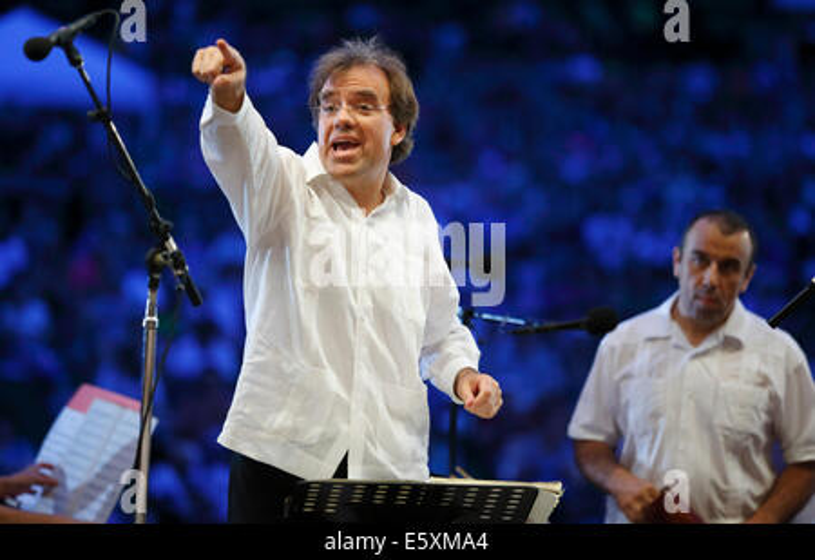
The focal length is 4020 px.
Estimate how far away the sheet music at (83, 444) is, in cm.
781.3
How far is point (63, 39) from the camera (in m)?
7.170
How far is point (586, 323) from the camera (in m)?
7.799
